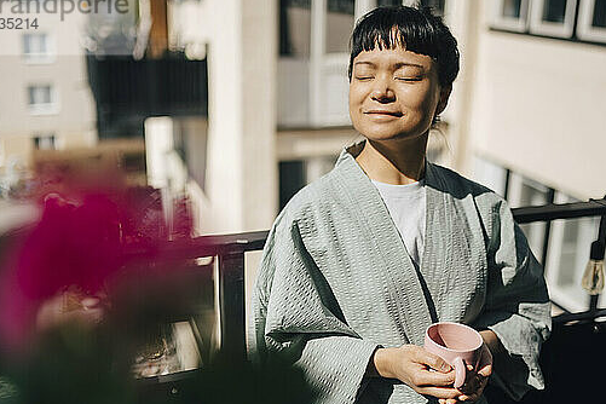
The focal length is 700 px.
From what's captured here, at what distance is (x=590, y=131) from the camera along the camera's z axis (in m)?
4.71

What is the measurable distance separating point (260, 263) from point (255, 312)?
0.08m

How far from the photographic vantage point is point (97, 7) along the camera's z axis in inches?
291

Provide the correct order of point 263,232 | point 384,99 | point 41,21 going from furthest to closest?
1. point 41,21
2. point 263,232
3. point 384,99

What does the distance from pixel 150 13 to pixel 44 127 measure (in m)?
4.51

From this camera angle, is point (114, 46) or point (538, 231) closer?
point (538, 231)

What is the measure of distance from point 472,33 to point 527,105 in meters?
1.08

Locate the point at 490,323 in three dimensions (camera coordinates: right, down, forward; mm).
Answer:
(319, 207, 1178)

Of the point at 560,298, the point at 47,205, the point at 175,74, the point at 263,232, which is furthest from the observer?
the point at 175,74

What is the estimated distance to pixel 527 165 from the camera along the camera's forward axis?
18.0 ft

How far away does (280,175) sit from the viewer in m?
6.31

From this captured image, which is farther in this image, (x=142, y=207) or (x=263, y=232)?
(x=263, y=232)

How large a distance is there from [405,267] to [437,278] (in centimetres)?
7

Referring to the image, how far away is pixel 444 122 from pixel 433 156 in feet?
1.38

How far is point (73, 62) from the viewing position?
11.0 m

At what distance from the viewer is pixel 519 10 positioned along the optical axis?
19.0 ft

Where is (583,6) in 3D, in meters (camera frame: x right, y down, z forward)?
(1.95, -1.36, 4.82)

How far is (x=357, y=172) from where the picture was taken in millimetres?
1126

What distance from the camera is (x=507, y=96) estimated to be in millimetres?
5856

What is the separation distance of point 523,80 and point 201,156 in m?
3.55

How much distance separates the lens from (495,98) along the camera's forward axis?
239 inches

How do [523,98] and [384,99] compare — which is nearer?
[384,99]

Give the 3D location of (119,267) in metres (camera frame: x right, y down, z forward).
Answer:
(-0.08, 0.03, 0.30)
